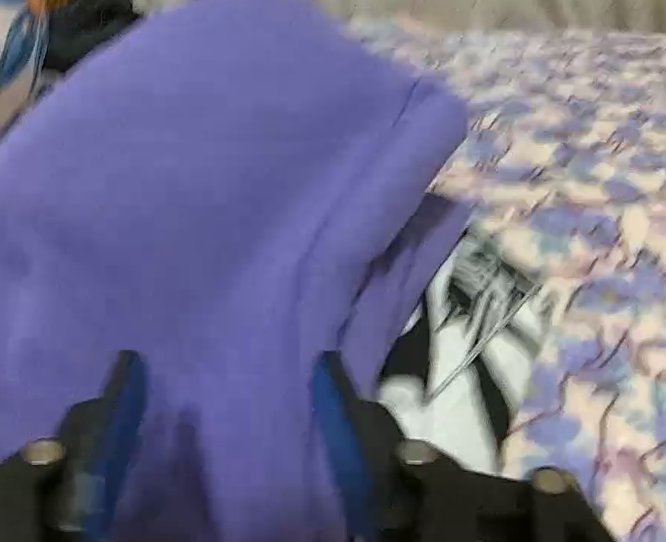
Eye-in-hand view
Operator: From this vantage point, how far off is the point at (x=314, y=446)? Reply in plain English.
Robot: Roughly 5.4 inches from the viewpoint.
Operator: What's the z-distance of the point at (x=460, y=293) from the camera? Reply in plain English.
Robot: Maybe 8.2 inches.
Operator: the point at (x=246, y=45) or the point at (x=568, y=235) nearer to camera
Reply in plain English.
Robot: The point at (x=246, y=45) is the nearer one.
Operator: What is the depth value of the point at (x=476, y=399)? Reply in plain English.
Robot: Roughly 6.9 inches.
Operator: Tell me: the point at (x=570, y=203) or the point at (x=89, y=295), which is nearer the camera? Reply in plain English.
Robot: I'd say the point at (x=89, y=295).
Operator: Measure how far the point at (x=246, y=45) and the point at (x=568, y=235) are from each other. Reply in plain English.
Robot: Around 12.2 inches.
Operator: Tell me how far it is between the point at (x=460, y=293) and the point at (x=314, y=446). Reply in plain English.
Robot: The distance is about 4.1 inches.
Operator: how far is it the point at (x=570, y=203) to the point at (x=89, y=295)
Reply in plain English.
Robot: About 15.9 inches, straight-line.
